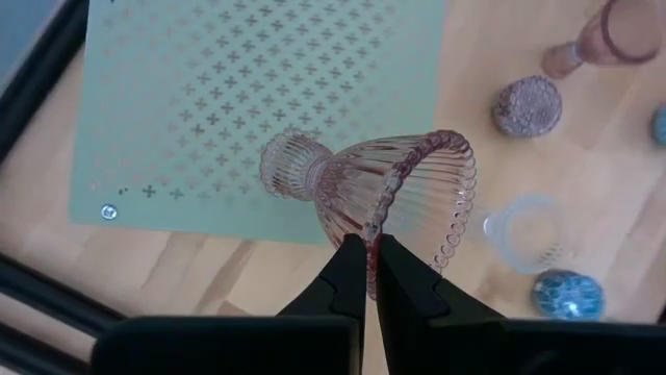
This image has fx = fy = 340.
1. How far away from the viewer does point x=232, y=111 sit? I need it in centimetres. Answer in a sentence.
Point x=232, y=111 appears at a camera distance of 34.5 cm.
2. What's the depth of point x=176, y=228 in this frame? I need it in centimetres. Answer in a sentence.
From the lens, point x=176, y=228 is about 33.9 cm away.
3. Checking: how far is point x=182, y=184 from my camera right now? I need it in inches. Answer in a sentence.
In this image, the depth of point x=182, y=184 is roughly 13.3 in.
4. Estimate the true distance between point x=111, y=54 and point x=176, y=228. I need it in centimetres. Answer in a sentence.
The vector from point x=111, y=54 to point x=176, y=228 has a length of 18.1 cm.
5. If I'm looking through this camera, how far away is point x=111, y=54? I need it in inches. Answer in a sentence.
The distance between the lens and point x=111, y=54 is 12.8 in.
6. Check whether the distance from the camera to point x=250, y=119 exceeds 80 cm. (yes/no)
no
